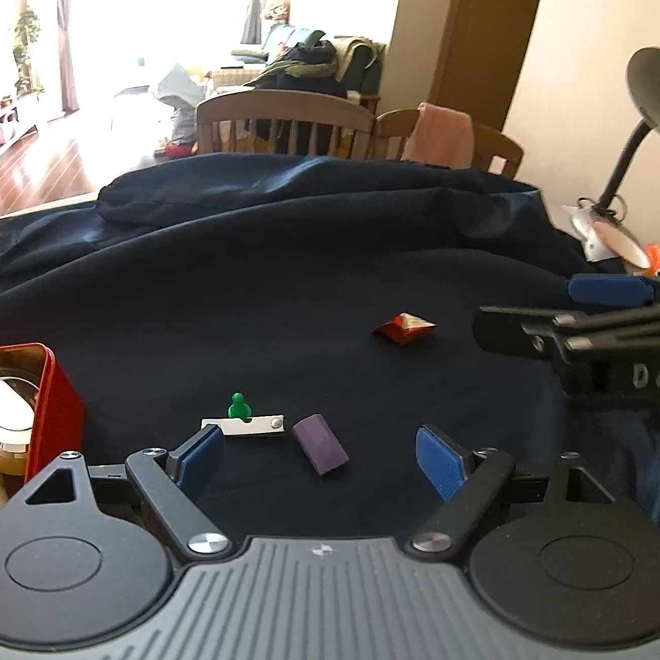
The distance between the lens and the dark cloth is 13.2 in.
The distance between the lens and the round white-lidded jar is 6.6 in.
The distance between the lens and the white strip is 9.5 in.
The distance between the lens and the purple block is 9.2 in.
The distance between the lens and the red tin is 7.6 in.
